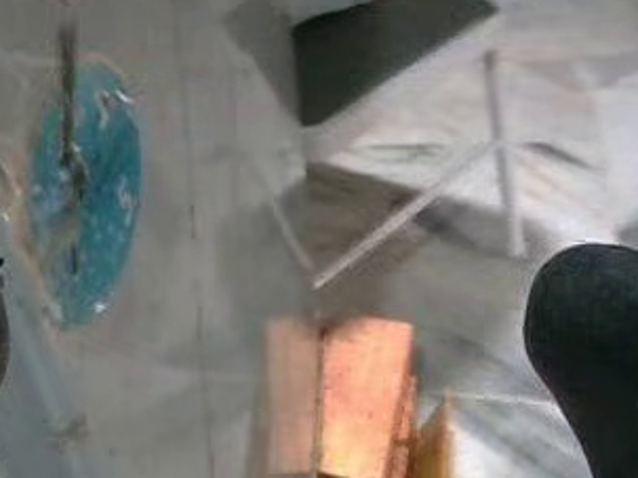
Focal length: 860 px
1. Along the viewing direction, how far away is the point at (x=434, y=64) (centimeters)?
93.9 centimeters
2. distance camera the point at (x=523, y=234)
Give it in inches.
50.2 inches
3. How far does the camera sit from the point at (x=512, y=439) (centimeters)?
100.4 centimeters
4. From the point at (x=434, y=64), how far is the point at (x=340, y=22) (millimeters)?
121 millimeters
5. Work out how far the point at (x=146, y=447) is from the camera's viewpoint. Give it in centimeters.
29.0 centimeters
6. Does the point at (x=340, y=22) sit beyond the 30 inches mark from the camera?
Yes
